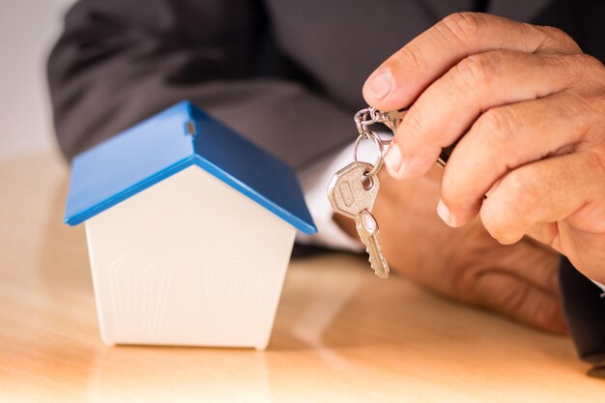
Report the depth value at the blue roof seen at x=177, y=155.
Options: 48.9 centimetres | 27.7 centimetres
48.9 centimetres
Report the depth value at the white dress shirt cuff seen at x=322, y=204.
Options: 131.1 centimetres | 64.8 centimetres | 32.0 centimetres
64.8 centimetres
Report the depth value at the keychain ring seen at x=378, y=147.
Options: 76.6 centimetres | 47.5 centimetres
47.5 centimetres
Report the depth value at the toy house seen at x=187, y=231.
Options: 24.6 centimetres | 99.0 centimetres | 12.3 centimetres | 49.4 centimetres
49.4 centimetres
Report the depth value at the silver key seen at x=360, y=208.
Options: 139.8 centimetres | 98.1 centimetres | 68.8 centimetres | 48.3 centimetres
48.3 centimetres
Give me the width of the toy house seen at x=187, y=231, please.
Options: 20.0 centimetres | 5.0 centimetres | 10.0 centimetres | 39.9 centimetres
10.0 centimetres
